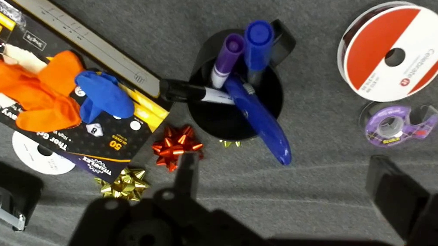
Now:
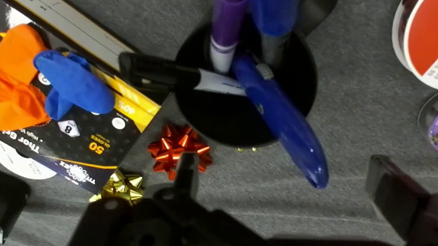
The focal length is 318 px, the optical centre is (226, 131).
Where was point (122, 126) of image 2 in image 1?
[138, 127]
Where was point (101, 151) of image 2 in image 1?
[119, 147]
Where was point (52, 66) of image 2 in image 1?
[90, 83]
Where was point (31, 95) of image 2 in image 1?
[69, 104]
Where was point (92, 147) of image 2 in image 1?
[112, 144]
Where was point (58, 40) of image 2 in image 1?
[93, 63]
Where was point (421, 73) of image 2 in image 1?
[357, 88]
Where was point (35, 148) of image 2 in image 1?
[63, 146]
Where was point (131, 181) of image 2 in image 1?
[136, 174]
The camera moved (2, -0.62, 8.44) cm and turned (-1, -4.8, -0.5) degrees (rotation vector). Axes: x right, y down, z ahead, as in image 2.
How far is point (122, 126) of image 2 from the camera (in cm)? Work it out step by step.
In image 1: (138, 127)
Lens distortion: small
With the camera's turn undone = (138, 127) rotated by (1, 4.8, 0.5) degrees = (166, 121)
Shift in x = 166 - 122 = 44 px
Pixels from centre = 166 - 226 = -60 px
Depth = (focal length * move right - pixels from centre * move ahead) / shift = (318 * 2 - (-60) * 8.44) / 44 = (636 - (-506.4)) / 44 = 1142.4 / 44 = 26.0 cm
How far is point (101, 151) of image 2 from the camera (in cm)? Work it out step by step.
In image 1: (119, 147)
Lens distortion: small
With the camera's turn undone = (119, 147) rotated by (1, 4.8, 0.5) degrees = (148, 140)
Shift in x = 148 - 101 = 47 px
Pixels from centre = 148 - 226 = -78 px
Depth = (focal length * move right - pixels from centre * move ahead) / shift = (318 * 2 - (-78) * 8.44) / 47 = (636 - (-658.32)) / 47 = 1294.32 / 47 = 27.5 cm
